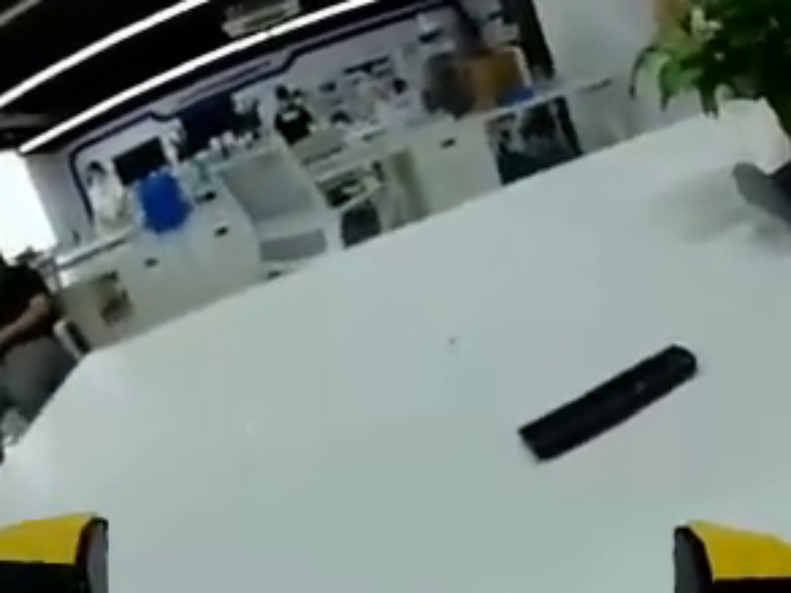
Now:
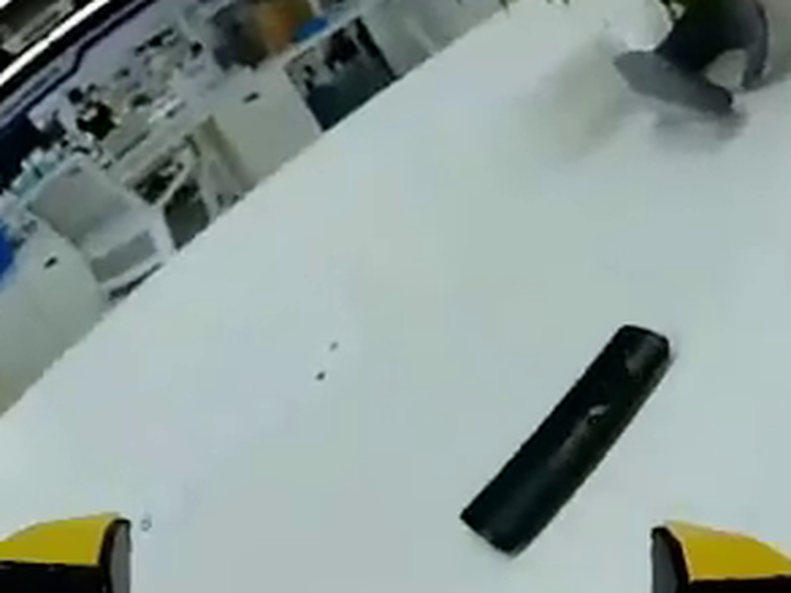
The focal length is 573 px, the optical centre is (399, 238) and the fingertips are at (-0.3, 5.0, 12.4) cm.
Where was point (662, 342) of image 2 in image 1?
[692, 361]
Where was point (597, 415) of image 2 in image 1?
[635, 391]
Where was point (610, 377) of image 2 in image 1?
[653, 370]
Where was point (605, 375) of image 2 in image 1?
[650, 368]
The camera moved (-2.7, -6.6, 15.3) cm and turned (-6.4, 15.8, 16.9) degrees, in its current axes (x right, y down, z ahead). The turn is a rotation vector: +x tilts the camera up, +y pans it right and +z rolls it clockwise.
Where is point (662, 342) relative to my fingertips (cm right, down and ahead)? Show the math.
Match in image 1: (692, 361)
Lens distortion: too large to triangulate
Estimated depth ≈ 30.3 cm
Right of the camera ≈ 15.2 cm
Down from the camera ≈ 6.0 cm
From the fingertips = (right, down, depth) - fingertips = (15.2, 6.0, 30.3) - (-0.3, 5.0, 12.4) = (15.5, 1.0, 17.9) cm
Is that point where the fingertips would close? no
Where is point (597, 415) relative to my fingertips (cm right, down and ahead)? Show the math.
Match in image 1: (635, 391)
Lens distortion: large, but it mostly cancels out here
Corrected for the turn = (635, 391) rotated by (6.4, -15.8, -16.9) degrees = (486, 270)
Disparity in y = 270 - 415 = -145 px
Pixels from centre = 270 - 238 = 32 px
Depth = (focal length × move down - pixels from centre × move ahead) / disparity = (573 × (-6.6) - 32 × 15.3) / (-145) = (-3781.8 - 489.6) / (-145) = -4271.4 / (-145) = 29.5 cm
Right of the camera ≈ 11.0 cm
Down from the camera ≈ 9.8 cm
From the fingertips = (right, down, depth) - fingertips = (11.0, 9.8, 29.5) - (-0.3, 5.0, 12.4) = (11.3, 4.8, 17.1) cm
Is that point where the fingertips would close? no
